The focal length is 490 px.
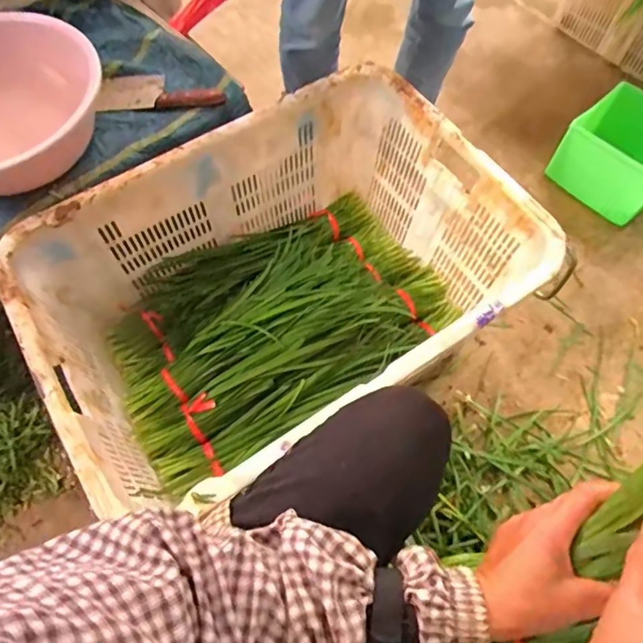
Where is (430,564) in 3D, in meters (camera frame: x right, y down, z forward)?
(0.077, 0.174, 0.358)

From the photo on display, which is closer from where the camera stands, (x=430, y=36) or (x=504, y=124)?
(x=430, y=36)

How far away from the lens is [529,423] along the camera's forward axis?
3.052ft

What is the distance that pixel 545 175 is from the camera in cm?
116.7

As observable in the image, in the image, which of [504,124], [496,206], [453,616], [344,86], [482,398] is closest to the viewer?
[453,616]

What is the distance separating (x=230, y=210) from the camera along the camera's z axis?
2.909ft

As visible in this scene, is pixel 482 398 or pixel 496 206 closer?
pixel 496 206

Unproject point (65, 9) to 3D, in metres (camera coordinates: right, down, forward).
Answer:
(-0.482, -0.587, 0.908)

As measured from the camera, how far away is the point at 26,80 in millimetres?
722

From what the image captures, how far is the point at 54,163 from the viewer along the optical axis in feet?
2.32

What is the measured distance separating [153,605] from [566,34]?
162.5 cm

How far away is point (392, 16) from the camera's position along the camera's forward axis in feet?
4.77

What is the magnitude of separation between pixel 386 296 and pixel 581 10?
1.05m

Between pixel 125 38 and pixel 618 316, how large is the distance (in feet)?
3.61

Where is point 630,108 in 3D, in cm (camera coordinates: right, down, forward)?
(66.9, -46.2, 108.6)

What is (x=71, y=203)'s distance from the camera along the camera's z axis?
67.4cm

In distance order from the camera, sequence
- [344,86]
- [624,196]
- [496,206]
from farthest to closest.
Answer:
[624,196], [344,86], [496,206]

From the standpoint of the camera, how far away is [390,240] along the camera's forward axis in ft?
3.29

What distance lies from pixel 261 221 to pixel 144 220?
0.24 m

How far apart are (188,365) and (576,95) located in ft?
3.86

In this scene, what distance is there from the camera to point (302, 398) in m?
0.76

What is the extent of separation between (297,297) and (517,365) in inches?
18.80

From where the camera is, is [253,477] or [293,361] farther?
[293,361]
